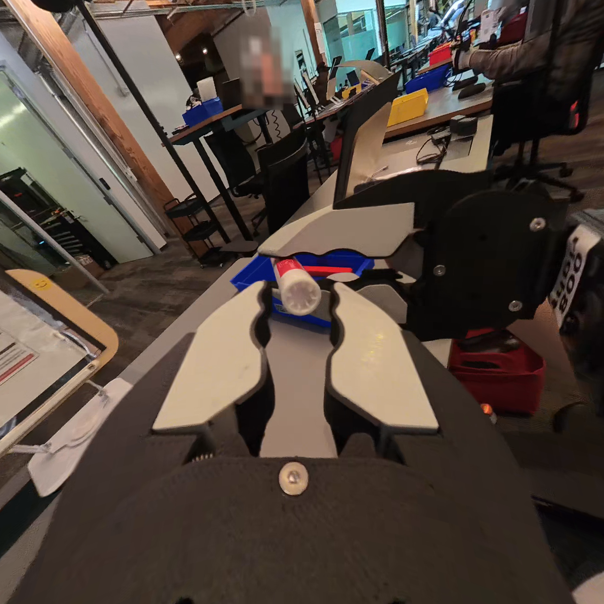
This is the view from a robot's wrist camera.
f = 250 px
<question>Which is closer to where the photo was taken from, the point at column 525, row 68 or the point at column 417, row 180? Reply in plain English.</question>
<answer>Between the point at column 525, row 68 and the point at column 417, row 180, the one closer to the camera is the point at column 417, row 180.</answer>
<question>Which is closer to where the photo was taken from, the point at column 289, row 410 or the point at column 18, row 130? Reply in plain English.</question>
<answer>Between the point at column 289, row 410 and the point at column 18, row 130, the one closer to the camera is the point at column 289, row 410.</answer>
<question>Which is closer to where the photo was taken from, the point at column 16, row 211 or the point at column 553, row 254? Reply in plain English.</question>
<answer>Between the point at column 16, row 211 and the point at column 553, row 254, the one closer to the camera is the point at column 553, row 254.</answer>
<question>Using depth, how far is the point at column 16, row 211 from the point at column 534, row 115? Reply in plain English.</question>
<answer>In the real scene, the point at column 16, row 211 and the point at column 534, row 115 are separated by 471 cm, point to point.</answer>
